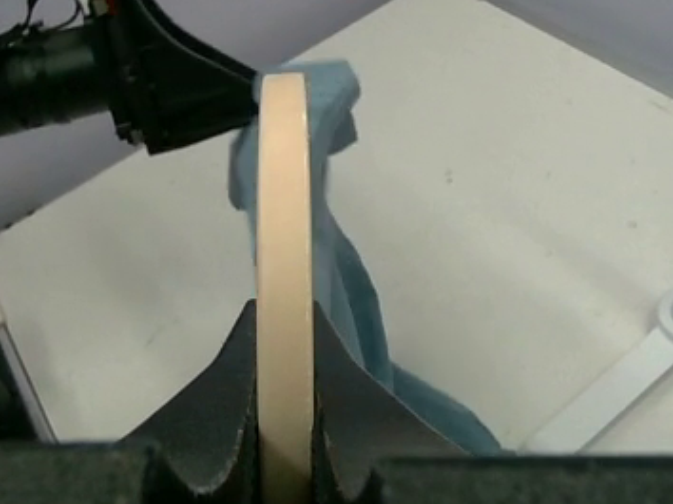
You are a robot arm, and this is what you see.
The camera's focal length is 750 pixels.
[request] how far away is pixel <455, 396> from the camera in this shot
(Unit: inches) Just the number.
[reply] 24.9
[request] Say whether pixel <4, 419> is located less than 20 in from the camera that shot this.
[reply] No
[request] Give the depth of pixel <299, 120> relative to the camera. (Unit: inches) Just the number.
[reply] 4.7
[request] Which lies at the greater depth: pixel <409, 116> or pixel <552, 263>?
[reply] pixel <409, 116>
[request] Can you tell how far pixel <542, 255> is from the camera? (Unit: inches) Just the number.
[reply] 27.6
